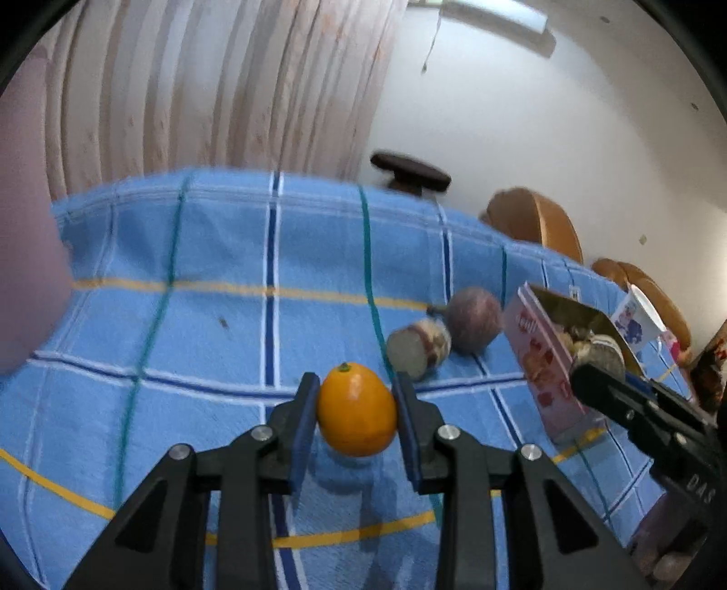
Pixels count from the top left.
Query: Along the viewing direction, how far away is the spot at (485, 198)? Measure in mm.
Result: 2125mm
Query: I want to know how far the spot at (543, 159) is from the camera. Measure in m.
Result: 1.70m
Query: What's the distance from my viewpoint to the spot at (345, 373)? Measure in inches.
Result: 4in
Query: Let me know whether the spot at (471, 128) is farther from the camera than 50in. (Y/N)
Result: Y
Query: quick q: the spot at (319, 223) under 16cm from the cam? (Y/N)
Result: N
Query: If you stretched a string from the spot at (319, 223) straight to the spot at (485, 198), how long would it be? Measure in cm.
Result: 243cm
